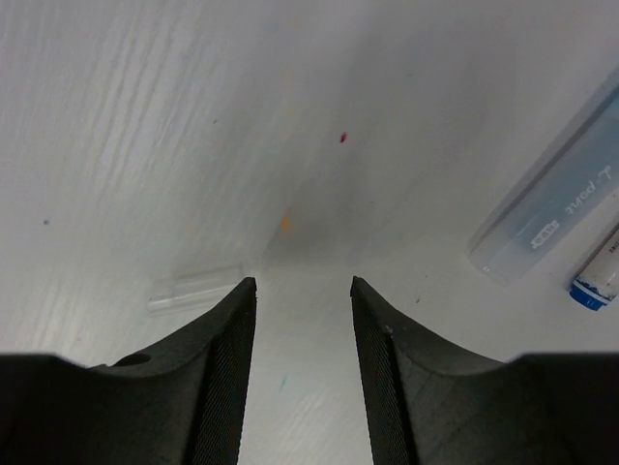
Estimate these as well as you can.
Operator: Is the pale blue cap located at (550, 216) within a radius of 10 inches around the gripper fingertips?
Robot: yes
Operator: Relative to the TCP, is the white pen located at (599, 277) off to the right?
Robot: yes
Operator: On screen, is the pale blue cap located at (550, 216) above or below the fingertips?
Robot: Above.
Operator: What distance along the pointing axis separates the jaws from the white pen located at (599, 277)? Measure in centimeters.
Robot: 1.0 centimeters forward.
